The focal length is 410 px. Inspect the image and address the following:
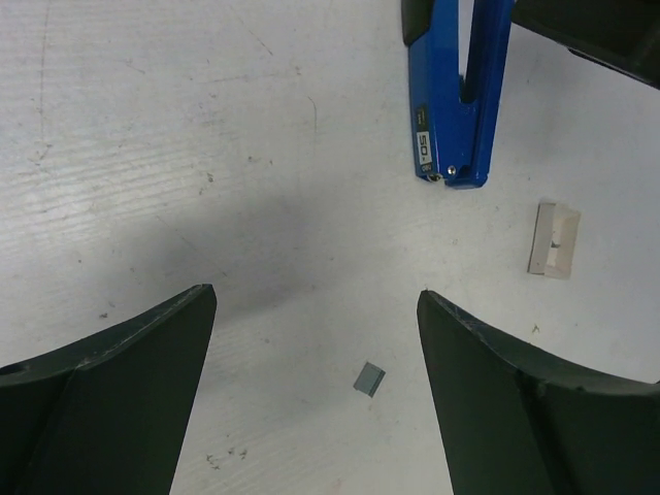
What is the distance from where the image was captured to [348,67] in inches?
9.23

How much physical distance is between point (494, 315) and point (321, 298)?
137 millimetres

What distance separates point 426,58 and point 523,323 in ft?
0.664

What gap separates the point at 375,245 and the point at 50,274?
6.74 inches

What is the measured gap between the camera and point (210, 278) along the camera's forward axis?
0.214m

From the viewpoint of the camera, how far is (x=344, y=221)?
0.241 m

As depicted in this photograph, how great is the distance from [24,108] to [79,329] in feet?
0.337

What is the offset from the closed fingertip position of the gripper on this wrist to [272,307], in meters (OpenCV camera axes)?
(-0.026, 0.014, 0.079)

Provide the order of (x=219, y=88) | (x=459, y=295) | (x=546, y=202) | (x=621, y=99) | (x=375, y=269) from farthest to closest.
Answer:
(x=621, y=99) > (x=546, y=202) > (x=459, y=295) > (x=375, y=269) > (x=219, y=88)

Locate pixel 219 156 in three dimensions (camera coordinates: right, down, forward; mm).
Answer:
(-57, -50, 211)

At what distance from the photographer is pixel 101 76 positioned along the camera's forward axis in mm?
188

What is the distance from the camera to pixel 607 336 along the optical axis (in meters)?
0.345

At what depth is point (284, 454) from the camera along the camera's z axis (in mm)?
238

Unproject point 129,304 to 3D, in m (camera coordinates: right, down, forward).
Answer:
(-0.098, 0.026, 0.199)

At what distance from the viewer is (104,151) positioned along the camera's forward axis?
0.625 ft

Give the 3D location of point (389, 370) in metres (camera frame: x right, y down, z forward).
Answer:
(0.040, 0.076, 0.261)

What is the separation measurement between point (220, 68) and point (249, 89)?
0.017 metres

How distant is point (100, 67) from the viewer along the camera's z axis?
0.187 meters

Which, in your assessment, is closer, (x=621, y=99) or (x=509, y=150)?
(x=509, y=150)

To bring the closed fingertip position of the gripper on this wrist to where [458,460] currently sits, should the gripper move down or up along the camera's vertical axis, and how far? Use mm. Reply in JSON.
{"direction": "down", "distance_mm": 36}

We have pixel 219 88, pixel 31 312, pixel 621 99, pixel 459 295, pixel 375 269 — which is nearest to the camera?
pixel 31 312

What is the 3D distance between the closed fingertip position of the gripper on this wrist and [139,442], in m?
0.073

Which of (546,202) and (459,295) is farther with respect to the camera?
(546,202)

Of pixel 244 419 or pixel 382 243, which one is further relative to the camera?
pixel 382 243

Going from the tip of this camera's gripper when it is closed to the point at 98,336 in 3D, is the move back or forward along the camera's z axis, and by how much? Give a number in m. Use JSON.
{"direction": "back", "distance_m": 0.055}

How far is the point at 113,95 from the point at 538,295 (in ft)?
1.010

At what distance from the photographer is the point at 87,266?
191 millimetres
